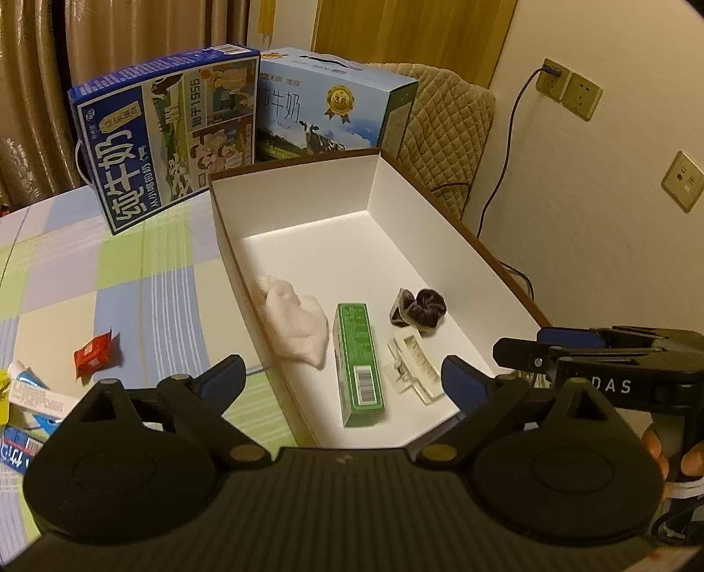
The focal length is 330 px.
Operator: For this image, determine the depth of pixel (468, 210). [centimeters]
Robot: 90.7 centimetres
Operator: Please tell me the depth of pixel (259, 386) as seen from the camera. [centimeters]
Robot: 31.8 centimetres
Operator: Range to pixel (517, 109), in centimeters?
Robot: 64.4 centimetres
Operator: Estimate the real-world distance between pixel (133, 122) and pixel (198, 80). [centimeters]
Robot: 10.5 centimetres
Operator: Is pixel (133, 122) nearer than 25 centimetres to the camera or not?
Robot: no
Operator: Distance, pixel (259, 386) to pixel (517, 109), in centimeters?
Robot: 79.7 centimetres
